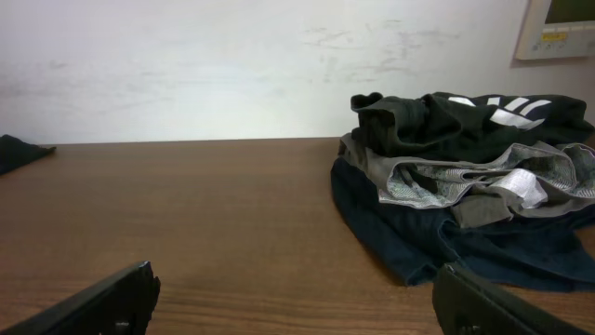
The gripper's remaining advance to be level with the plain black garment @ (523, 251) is 16.5 cm.
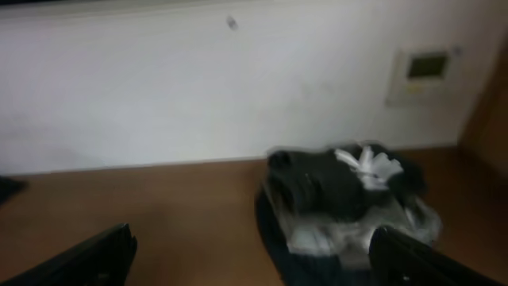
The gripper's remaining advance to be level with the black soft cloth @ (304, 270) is 21.3 cm.
